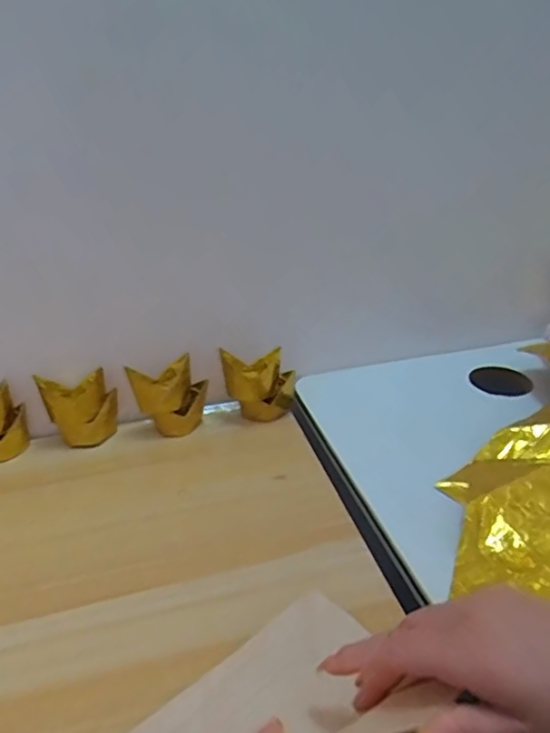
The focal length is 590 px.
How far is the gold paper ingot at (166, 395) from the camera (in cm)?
53.7
